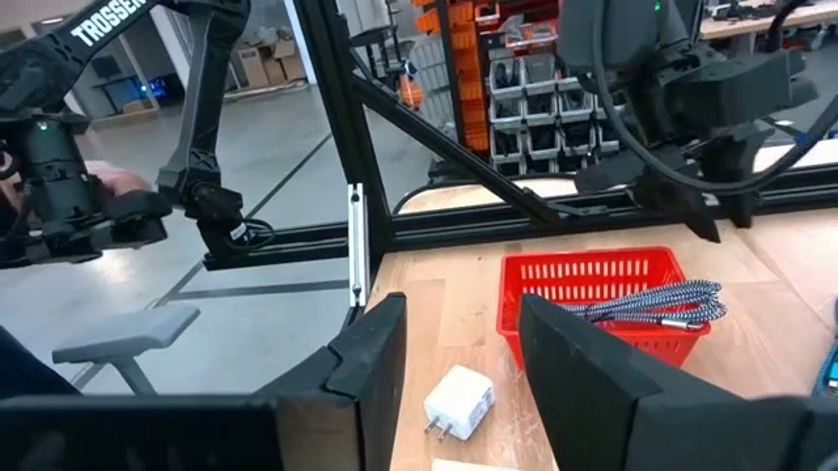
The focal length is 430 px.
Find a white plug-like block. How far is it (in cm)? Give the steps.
Location: (461, 399)
Edge pixels: (440, 428), (478, 375)
Apparent size = sqrt((478 - 440)^2 + (428 - 375)^2) = 65 px
Physical size ≈ 5.0 cm
Distance from the camera = focal length * physical size / apparent size = 430 * 5.0 / 65 = 33.1 cm
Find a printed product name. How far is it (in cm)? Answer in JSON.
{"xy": [100, 28], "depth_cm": 46.3}
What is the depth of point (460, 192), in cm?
67.7
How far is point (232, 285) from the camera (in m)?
2.183
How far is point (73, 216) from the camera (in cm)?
40.9
